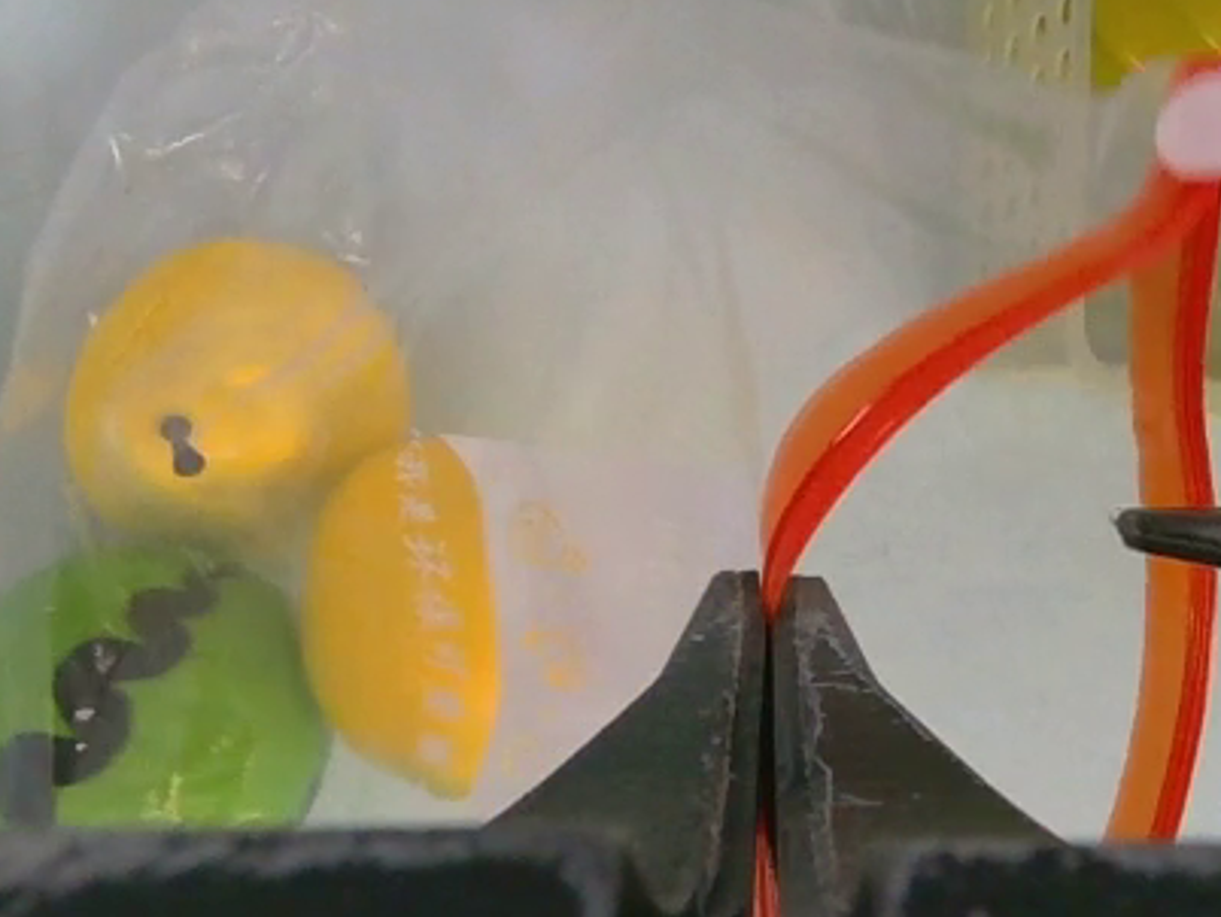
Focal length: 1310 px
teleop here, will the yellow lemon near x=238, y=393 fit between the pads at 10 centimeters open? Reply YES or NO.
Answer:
YES.
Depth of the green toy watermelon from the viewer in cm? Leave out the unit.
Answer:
26
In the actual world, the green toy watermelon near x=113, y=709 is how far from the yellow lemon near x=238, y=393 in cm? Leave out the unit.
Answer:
7
